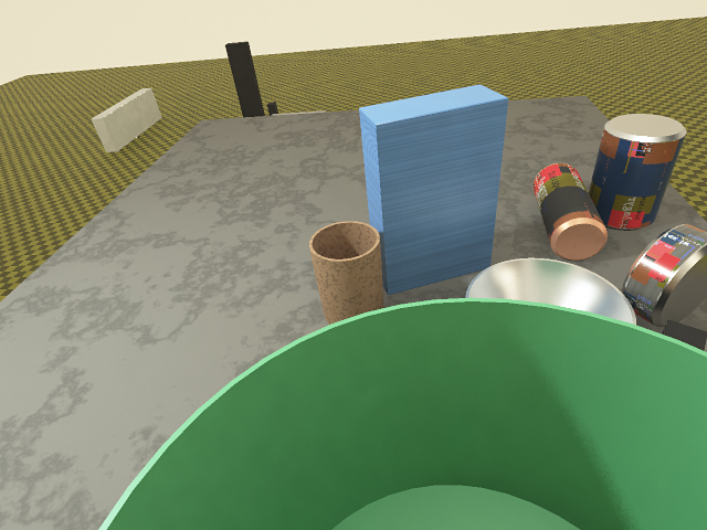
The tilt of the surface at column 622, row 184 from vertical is 0°.
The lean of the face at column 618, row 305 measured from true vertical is 30°.
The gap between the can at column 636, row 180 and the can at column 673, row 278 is 4 inches.
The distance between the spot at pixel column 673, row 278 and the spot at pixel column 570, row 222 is 5 inches.
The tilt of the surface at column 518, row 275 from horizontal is 55°.
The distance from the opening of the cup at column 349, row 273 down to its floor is 3 inches.
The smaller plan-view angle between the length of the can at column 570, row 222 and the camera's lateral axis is 80°.
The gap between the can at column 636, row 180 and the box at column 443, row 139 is 6 inches.
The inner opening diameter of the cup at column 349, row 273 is 2 inches.
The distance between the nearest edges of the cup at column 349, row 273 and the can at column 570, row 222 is 7 inches.
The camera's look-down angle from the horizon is 37°.
